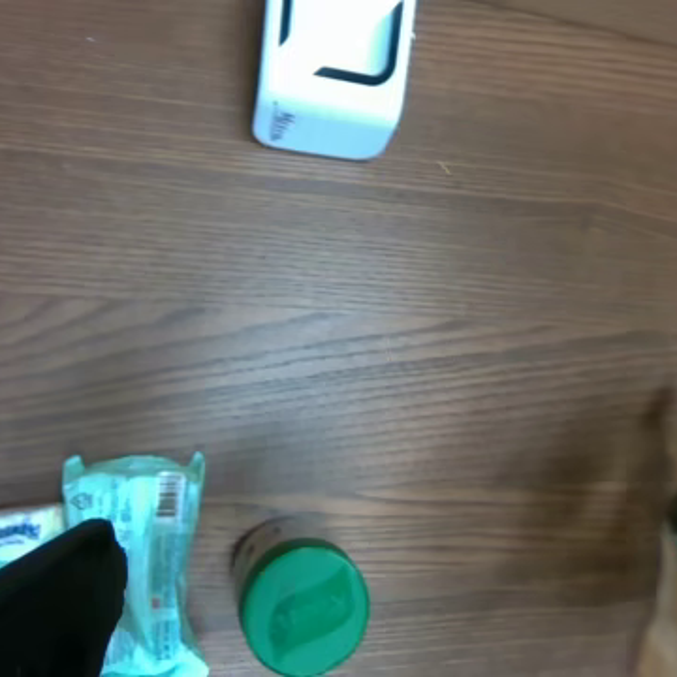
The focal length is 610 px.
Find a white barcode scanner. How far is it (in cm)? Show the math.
Location: (337, 40)
Edges: (261, 66), (405, 82)
Apparent size = sqrt((405 - 261)^2 + (82 - 66)^2) = 145 px
Actual size: about 8.7 cm
Distance = focal length * actual size / apparent size = 610 * 8.7 / 145 = 36.6 cm
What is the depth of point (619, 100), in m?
0.508
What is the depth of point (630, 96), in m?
0.512
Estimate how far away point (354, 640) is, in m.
0.315
